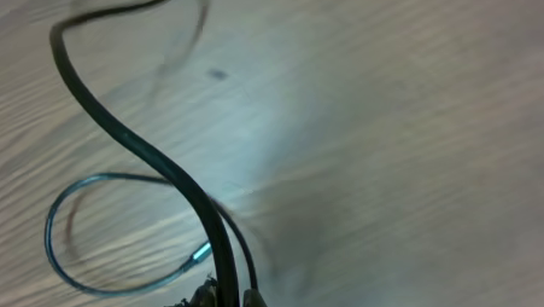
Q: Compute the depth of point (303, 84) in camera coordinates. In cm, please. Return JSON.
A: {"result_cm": 32.8}
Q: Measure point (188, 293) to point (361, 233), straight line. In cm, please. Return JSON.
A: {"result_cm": 15.1}
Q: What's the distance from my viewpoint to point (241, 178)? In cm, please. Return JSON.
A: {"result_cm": 32.3}
